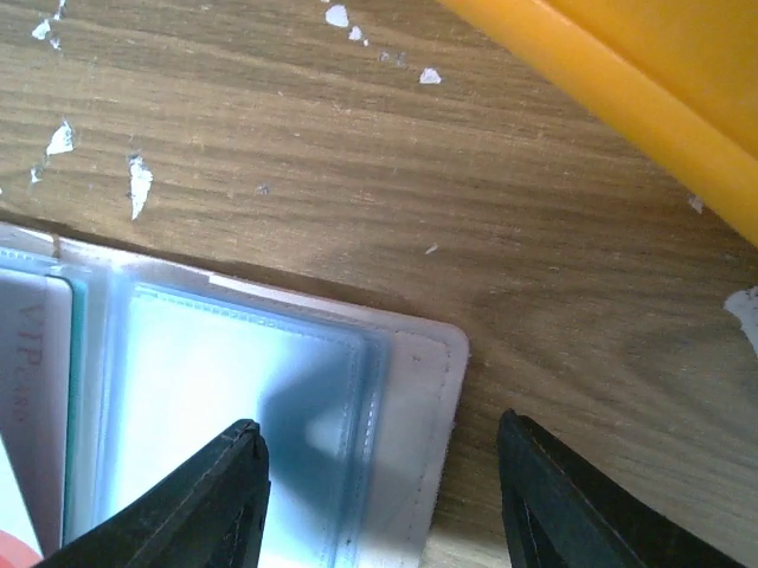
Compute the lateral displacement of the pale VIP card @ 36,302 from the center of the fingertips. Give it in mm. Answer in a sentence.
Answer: Lining my fingers up with the pale VIP card @ 36,302 takes a sideways move of 80 millimetres to the left.
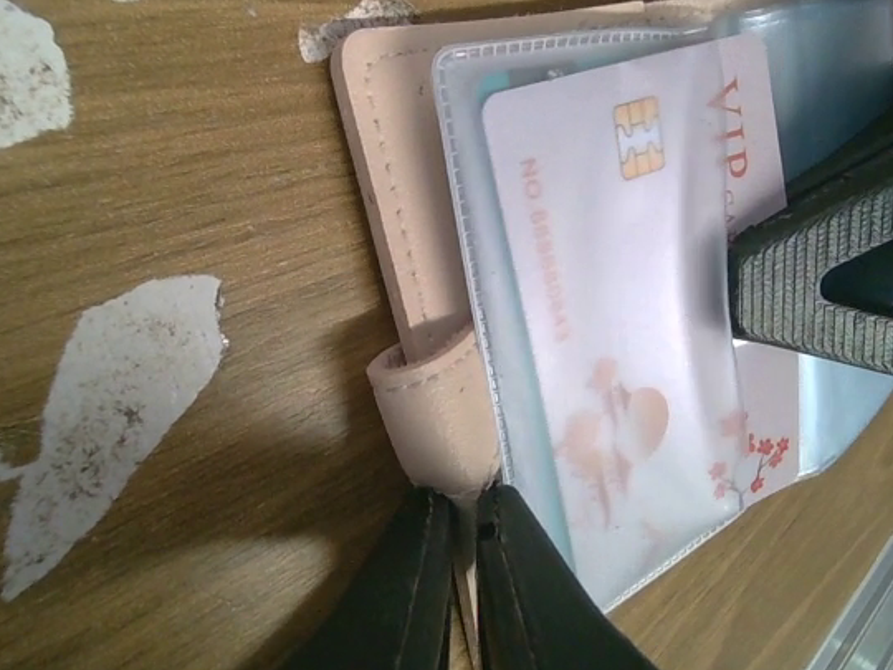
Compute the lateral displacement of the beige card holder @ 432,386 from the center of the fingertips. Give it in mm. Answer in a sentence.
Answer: Lining my fingers up with the beige card holder takes a sideways move of 4 millimetres to the left.
